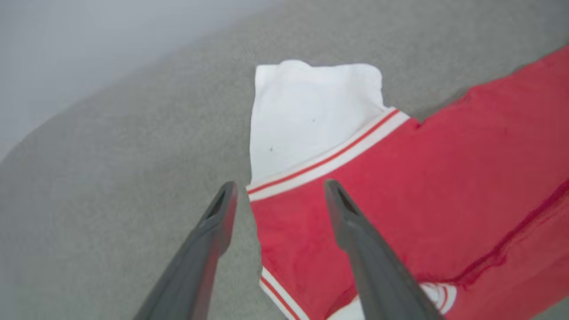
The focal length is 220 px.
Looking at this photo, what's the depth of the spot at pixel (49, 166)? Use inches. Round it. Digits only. 10
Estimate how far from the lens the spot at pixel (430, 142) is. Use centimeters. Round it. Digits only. 21
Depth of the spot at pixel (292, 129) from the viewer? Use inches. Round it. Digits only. 9
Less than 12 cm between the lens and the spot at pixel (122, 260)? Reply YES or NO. NO
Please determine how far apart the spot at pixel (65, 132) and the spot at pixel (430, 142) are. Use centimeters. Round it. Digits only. 43
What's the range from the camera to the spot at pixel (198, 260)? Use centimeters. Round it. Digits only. 6
